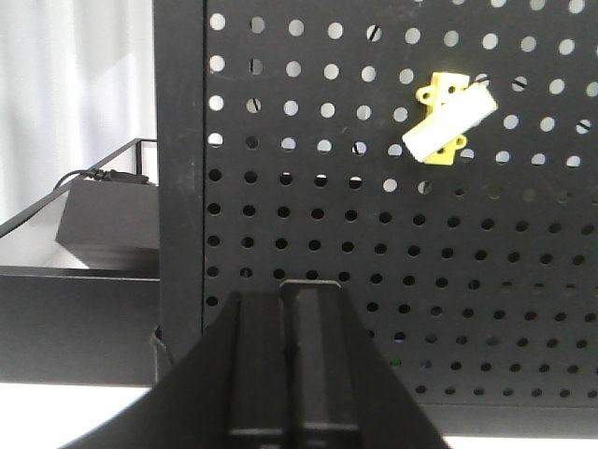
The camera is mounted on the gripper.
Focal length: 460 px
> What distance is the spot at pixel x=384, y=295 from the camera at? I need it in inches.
It's 8.8 inches away.
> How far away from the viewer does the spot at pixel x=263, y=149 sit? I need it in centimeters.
It's 19.9 centimeters away.
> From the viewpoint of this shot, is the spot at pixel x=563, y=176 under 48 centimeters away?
yes
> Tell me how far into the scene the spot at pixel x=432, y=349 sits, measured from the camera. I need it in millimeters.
That's 235 millimeters.
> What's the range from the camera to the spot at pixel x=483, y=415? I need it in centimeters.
I'd estimate 25.0 centimeters.
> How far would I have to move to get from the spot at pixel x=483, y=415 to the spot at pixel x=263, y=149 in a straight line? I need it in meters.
It's about 0.187 meters.
